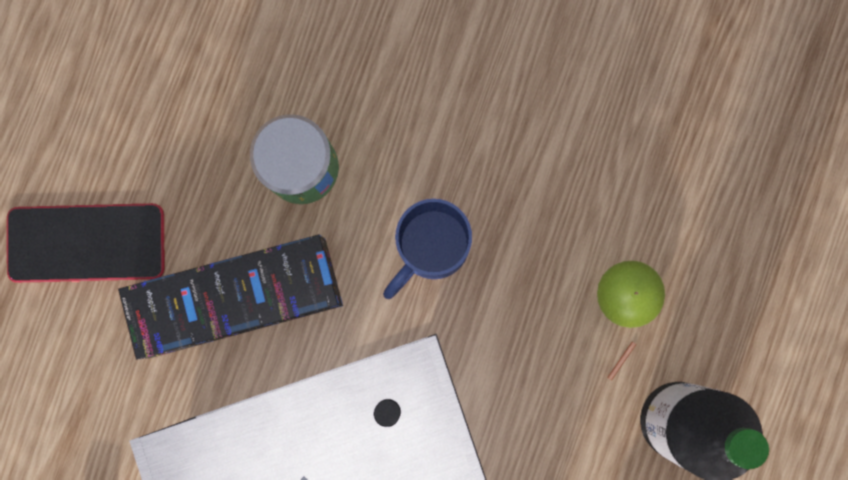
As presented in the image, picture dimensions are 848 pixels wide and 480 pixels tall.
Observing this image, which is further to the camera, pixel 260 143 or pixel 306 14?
pixel 306 14

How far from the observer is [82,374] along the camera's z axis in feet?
4.311

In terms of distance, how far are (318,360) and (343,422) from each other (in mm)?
257

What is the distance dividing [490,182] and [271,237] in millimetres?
224

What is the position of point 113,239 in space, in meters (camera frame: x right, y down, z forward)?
(-0.307, 0.000, 1.314)

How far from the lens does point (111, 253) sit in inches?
51.69

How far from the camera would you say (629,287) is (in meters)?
1.253

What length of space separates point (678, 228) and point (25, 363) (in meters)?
0.660

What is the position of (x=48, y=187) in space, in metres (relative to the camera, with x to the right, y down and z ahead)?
(-0.375, -0.052, 1.326)

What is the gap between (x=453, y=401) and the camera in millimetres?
1058

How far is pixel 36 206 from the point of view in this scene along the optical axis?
4.325ft

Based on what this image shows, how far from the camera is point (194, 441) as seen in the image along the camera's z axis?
3.476 feet

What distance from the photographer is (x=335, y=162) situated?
1.277 metres

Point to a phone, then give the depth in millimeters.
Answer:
[85,243], 1314 millimeters

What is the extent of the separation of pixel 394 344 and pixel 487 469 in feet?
0.501

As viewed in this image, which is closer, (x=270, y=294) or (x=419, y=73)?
(x=270, y=294)

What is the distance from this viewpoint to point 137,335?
124.6 cm
